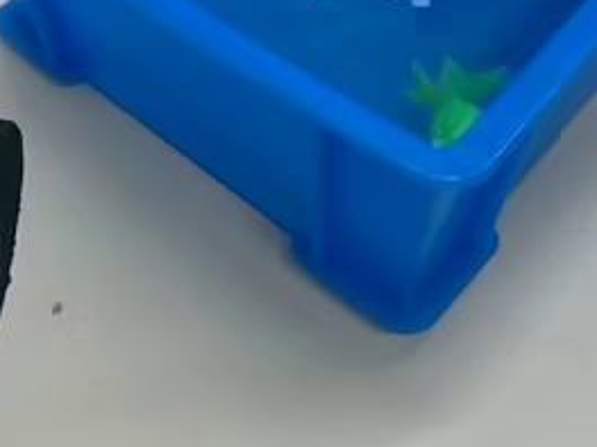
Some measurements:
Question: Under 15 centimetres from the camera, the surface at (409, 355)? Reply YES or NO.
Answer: NO

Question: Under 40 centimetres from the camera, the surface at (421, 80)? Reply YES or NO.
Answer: YES

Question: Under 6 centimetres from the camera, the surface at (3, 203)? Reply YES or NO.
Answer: NO

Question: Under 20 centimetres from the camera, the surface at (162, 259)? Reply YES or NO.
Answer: NO

